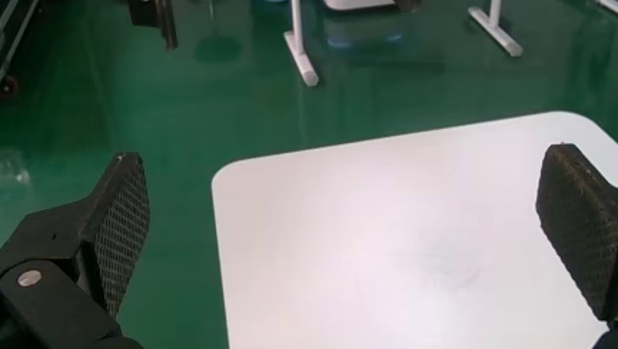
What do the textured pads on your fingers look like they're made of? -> Black rubber or plastic
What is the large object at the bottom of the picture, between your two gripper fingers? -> It's a white tabletop with rounded corners and nothing on it.
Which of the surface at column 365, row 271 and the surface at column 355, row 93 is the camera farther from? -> the surface at column 355, row 93
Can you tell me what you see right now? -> I see an empty white tabletop between my two black gripper fingers, with a shiny green floor around it and some white metal legs in the background.
